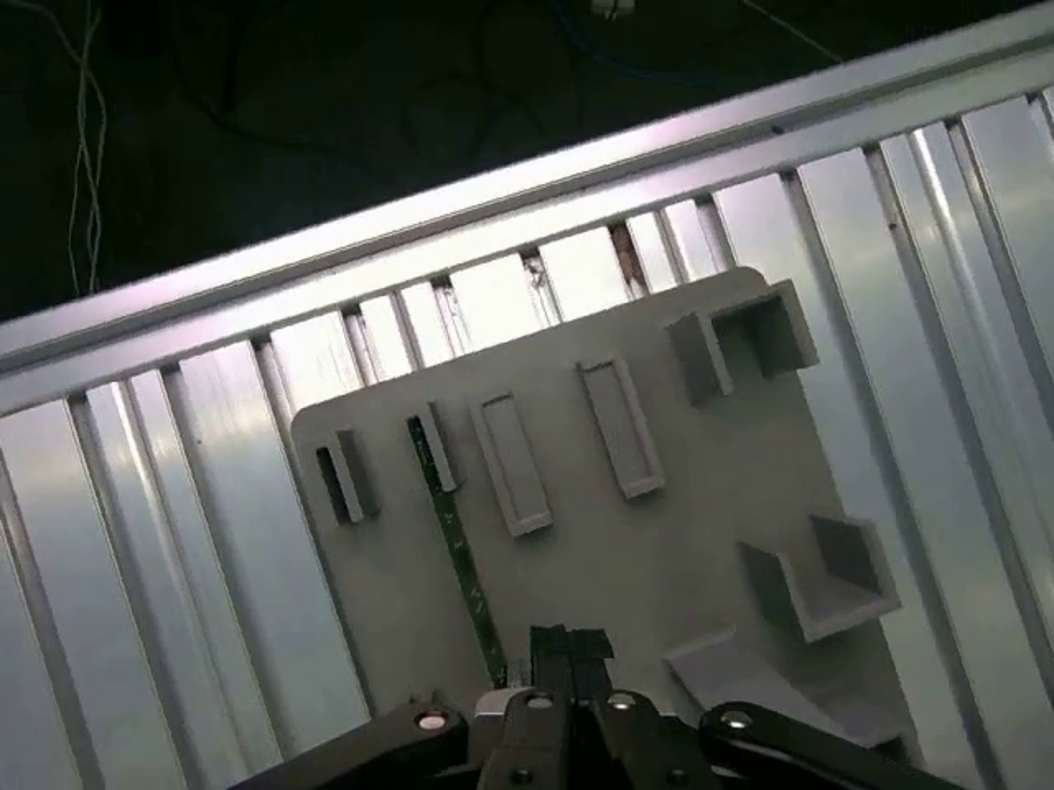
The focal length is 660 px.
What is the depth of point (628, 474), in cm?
26.0
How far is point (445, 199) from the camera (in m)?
0.278
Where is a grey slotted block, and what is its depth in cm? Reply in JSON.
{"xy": [811, 601], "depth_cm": 25.0}
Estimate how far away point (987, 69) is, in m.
0.290
